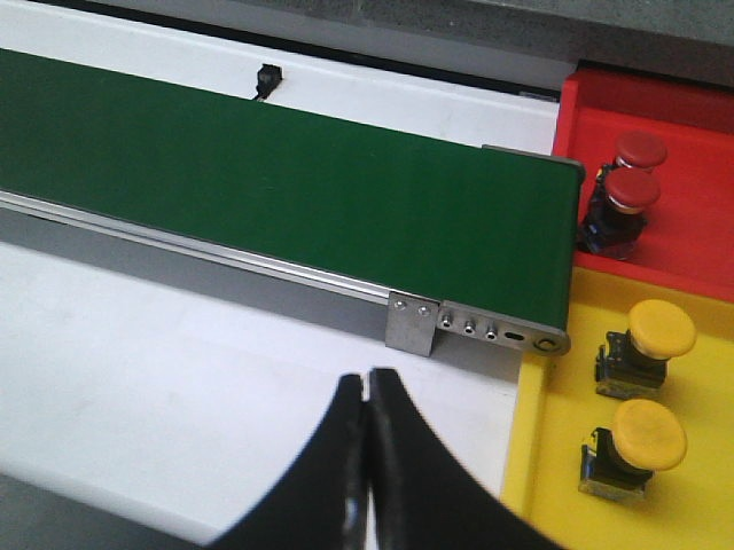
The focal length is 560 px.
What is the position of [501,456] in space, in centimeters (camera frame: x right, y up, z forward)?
(8.8, -12.5, 36.4)

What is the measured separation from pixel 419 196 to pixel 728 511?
276 mm

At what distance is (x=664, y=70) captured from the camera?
0.519 m

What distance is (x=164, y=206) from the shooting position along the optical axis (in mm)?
400

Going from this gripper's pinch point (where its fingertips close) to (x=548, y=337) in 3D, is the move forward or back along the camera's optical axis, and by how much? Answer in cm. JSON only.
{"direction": "forward", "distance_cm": 22.7}

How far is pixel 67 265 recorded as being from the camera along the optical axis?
458 mm

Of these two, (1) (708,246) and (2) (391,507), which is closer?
(2) (391,507)

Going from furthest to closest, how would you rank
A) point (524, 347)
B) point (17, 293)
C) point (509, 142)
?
point (509, 142) → point (17, 293) → point (524, 347)

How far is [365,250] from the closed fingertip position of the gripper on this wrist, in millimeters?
264

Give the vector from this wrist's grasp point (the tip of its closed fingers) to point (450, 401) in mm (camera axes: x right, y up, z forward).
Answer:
(56, -64, 271)

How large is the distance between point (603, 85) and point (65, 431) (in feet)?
1.794

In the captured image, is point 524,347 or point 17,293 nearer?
point 524,347

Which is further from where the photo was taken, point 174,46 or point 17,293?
point 174,46

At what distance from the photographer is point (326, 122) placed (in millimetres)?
455

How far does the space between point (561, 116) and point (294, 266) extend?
0.306m

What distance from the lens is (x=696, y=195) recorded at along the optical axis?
1.657ft

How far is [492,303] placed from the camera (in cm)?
35.3

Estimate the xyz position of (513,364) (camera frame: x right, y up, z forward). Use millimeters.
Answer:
(107, -74, 405)

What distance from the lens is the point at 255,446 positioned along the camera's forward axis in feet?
1.203

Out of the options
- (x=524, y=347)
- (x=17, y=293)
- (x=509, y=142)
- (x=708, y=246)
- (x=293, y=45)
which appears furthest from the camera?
(x=293, y=45)

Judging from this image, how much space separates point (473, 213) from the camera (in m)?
0.399

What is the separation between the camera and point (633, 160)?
0.426 m

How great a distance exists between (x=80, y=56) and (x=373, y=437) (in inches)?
26.74

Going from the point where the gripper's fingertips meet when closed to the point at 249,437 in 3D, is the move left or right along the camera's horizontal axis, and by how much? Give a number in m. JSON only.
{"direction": "left", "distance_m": 0.078}

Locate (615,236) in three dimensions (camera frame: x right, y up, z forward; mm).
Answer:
(190, 19, 429)

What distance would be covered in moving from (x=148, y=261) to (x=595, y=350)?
1.153ft

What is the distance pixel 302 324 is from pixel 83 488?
0.566 ft
